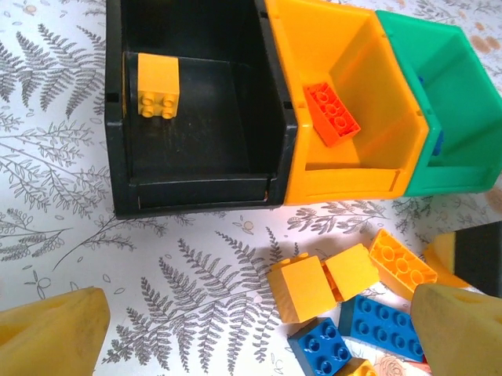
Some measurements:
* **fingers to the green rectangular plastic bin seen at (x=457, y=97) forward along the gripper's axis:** 0.28 m
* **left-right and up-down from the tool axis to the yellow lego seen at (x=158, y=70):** 0.08 m to the left, 0.05 m up
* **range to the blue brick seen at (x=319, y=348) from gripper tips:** 0.14 m
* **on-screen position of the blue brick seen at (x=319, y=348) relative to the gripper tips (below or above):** below
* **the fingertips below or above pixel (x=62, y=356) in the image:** above
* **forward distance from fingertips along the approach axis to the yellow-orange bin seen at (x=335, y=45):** 0.28 m
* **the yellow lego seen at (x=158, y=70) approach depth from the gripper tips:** 0.19 m
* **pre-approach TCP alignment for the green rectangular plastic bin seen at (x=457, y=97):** 0.23 m to the right, 0.02 m up
